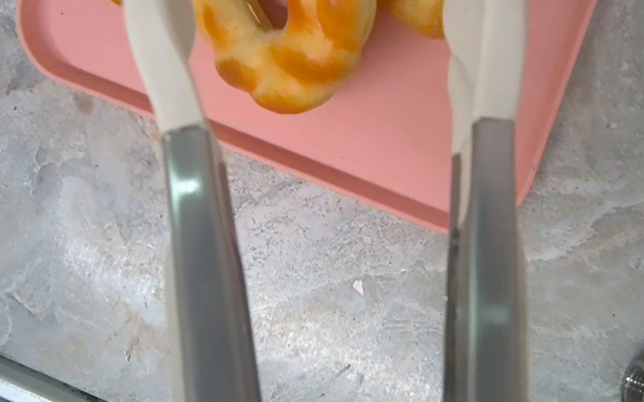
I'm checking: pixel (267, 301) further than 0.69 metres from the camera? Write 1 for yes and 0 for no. 0
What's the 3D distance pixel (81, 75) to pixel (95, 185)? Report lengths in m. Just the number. 0.054
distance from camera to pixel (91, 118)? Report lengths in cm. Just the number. 29.7
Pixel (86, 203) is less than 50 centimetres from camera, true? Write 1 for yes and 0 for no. 1
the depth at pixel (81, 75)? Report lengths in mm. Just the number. 288
